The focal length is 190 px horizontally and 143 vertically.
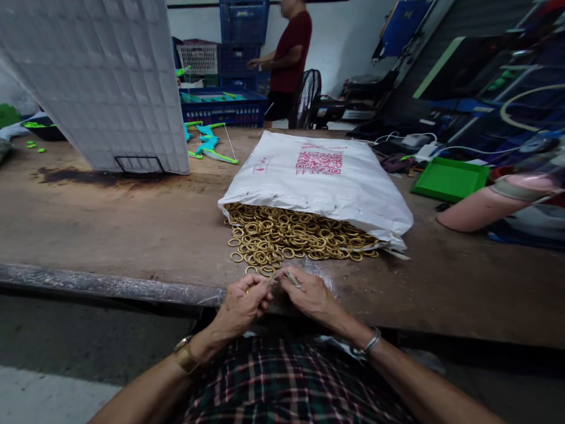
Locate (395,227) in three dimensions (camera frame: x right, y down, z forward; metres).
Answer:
(0.241, 0.046, 0.506)

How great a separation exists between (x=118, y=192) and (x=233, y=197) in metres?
0.415

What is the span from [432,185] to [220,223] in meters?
0.695

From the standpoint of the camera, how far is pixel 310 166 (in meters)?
0.667

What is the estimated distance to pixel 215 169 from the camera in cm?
68.5

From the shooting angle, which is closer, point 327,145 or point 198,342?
point 198,342

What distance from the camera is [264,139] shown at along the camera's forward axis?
0.882 metres

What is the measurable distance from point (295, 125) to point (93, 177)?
112.1 centimetres

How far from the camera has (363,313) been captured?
0.379 meters

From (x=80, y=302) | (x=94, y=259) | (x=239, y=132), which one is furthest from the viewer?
(x=239, y=132)

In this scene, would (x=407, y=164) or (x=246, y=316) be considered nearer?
(x=246, y=316)

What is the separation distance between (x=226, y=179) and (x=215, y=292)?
48.1 cm

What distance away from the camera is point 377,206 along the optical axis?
507 millimetres

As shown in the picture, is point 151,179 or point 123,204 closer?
point 123,204

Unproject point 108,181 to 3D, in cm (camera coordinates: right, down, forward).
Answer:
(-60.6, -14.8, 52.9)

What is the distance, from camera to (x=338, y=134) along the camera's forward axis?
3.732 feet

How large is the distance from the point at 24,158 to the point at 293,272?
122.0 cm

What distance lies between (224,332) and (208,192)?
1.544ft

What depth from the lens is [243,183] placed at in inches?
19.21

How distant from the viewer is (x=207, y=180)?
0.624 m

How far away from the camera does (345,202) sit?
470mm

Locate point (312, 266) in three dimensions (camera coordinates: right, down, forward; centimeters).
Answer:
(5.8, 15.4, 42.9)

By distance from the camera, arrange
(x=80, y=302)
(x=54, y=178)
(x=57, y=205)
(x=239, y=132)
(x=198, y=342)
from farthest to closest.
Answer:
(x=239, y=132)
(x=80, y=302)
(x=54, y=178)
(x=57, y=205)
(x=198, y=342)
